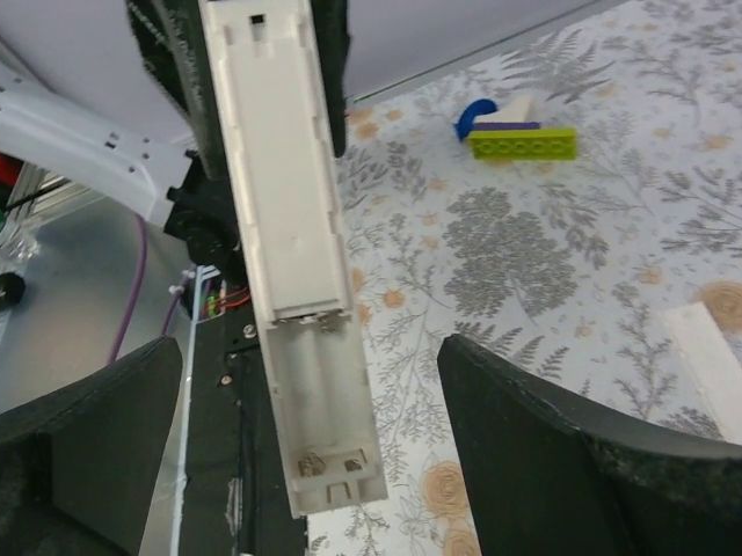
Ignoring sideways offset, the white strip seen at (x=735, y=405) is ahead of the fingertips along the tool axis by 6 cm.
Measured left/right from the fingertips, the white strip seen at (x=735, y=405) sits 27 cm to the right.
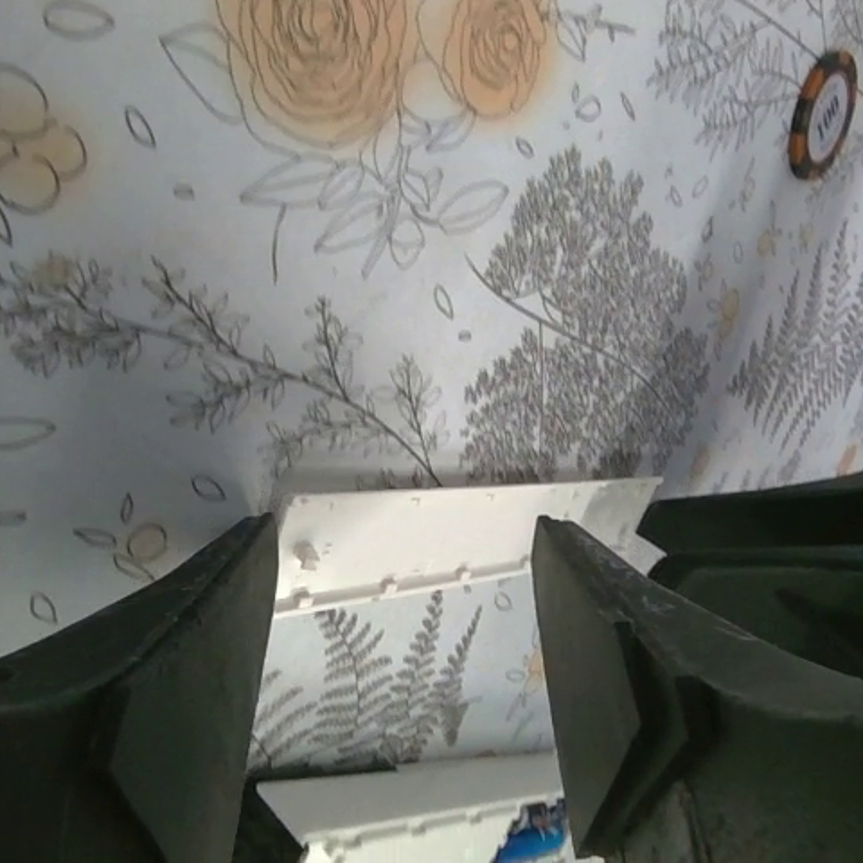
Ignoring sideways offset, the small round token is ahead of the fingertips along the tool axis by 16 cm.
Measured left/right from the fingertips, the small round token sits 13 cm to the right.
